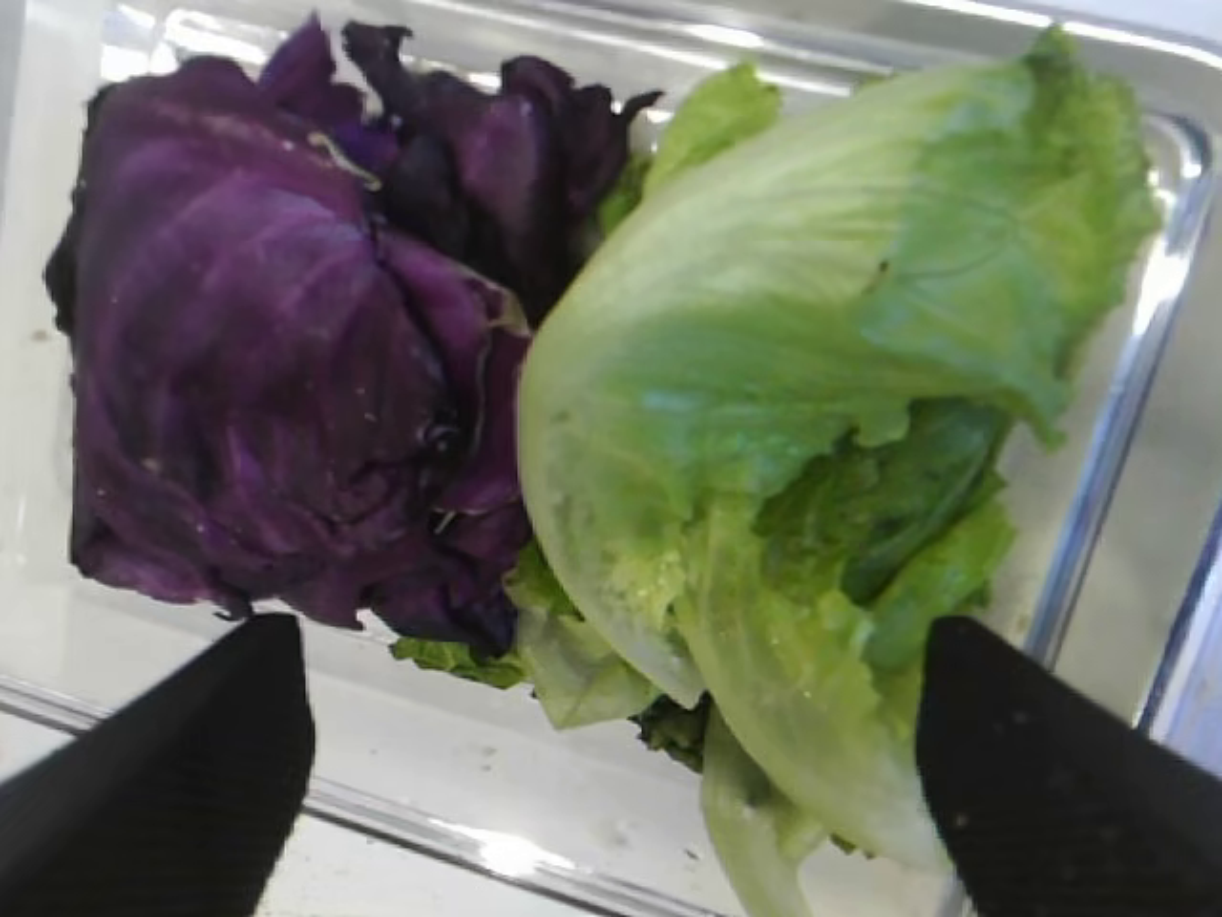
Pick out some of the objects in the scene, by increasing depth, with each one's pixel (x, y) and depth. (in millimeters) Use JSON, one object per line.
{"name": "green lettuce", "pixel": [762, 428], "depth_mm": 132}
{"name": "green lettuce", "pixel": [732, 106], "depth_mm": 134}
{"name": "purple cabbage", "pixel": [296, 329], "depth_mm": 147}
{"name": "green lettuce", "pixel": [760, 839], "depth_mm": 157}
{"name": "green lettuce", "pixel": [625, 195], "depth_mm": 159}
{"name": "clear plastic tray", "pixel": [1114, 522], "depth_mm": 173}
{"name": "green lettuce", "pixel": [671, 728], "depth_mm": 179}
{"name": "green lettuce", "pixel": [577, 679], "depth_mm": 181}
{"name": "green lettuce", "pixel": [457, 660], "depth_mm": 192}

